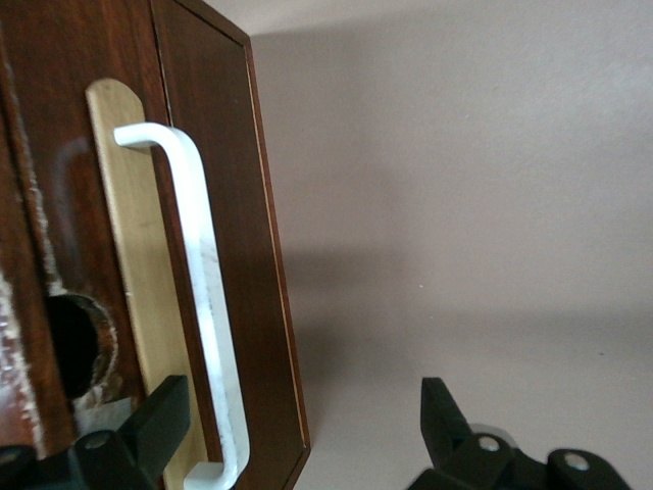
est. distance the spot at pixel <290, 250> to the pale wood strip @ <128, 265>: 6.5 inches.
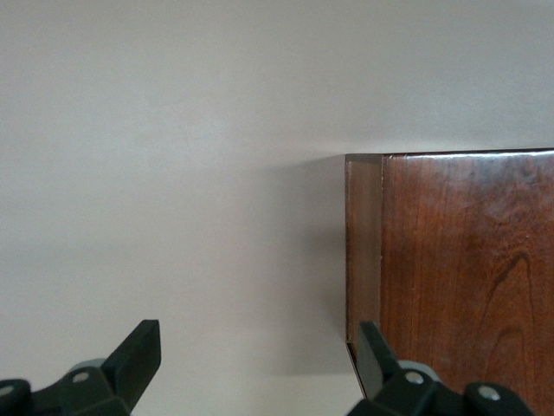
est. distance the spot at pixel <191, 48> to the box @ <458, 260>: 19.3 inches.
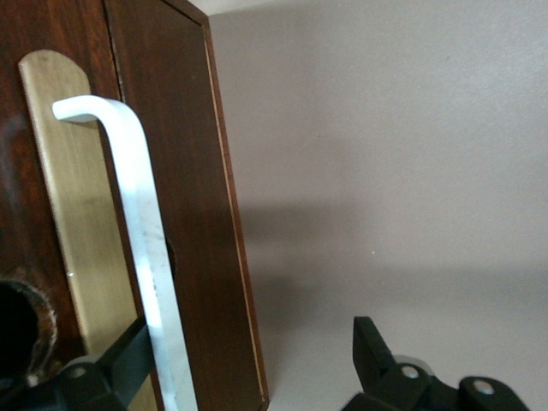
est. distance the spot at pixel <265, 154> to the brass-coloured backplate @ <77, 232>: 6.4 inches.
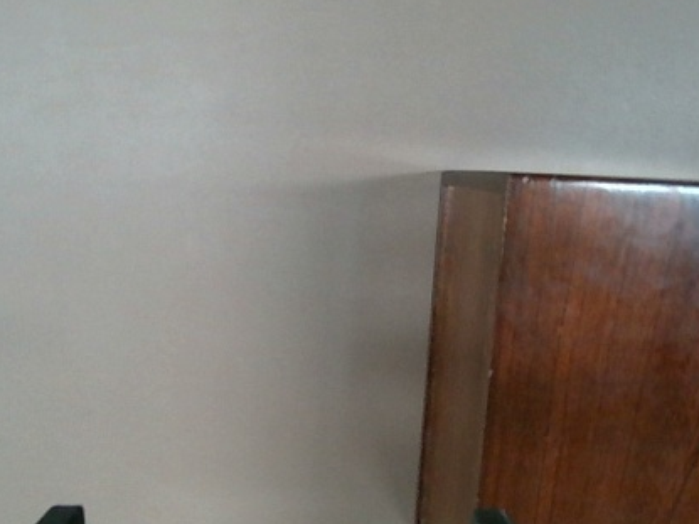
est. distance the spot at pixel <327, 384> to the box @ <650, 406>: 11.4 inches.
